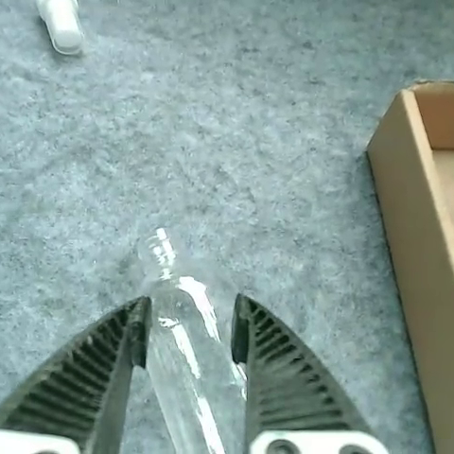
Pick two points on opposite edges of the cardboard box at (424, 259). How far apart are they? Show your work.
Physical size ~ 12.9 cm
Edges: (424, 83), (424, 399)
Apparent size = 399 - 83 = 316 px
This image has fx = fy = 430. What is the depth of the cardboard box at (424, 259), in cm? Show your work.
Depth = focal length * physical size / apparent size = 430 * 12.9 / 316 = 17.6 cm
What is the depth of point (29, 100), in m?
0.224
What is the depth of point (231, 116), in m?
0.224
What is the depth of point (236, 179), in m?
0.208
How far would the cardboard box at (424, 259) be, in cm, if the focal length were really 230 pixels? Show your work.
Depth = focal length * physical size / apparent size = 230 * 12.9 / 316 = 9.4 cm
